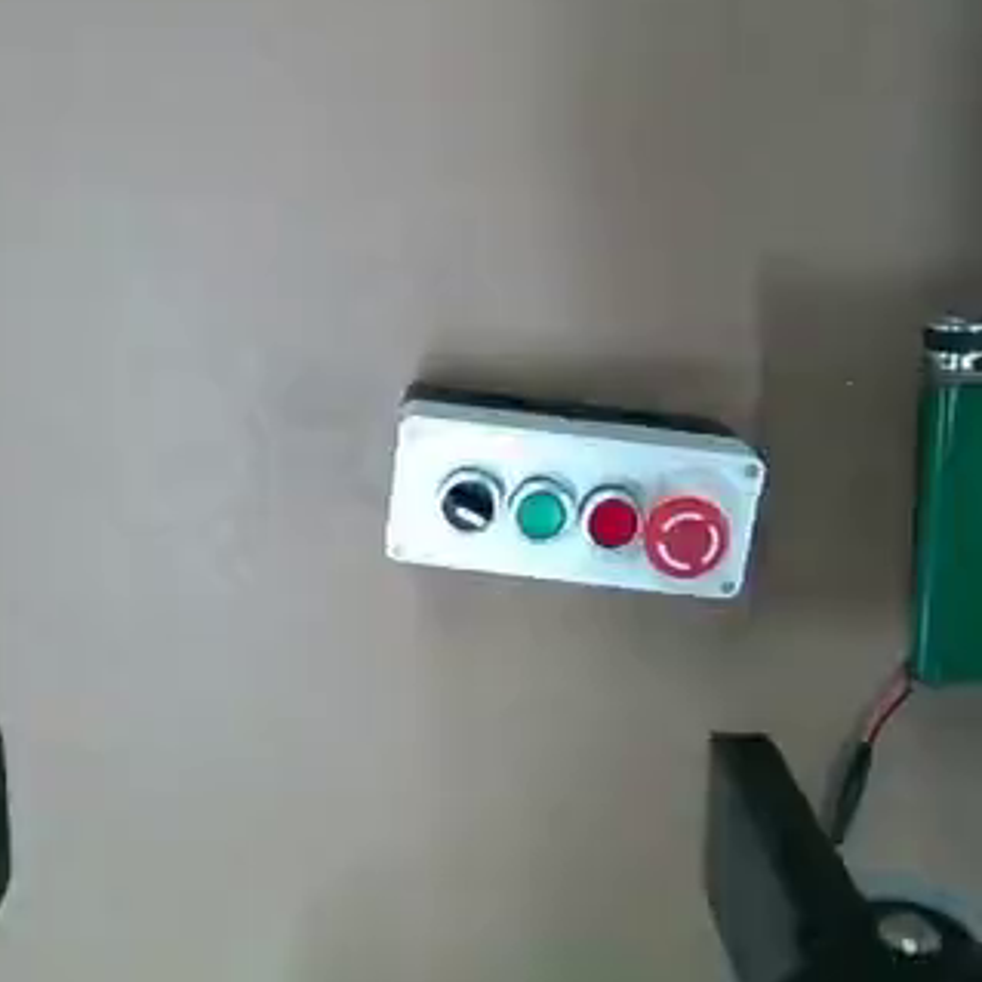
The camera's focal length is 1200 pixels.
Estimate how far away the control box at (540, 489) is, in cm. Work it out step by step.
True span ≈ 17.0 cm
Edge pixels: (396, 473), (757, 515)
Span in pixels = √((757 − 396)² + (515 − 473)²) = 363 px
Depth = focal length × true span ÷ span in pixels = 1200 × 17.0 ÷ 363 = 56.2 cm
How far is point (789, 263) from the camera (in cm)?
60.3
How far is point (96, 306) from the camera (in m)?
0.605
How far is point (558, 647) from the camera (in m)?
0.645
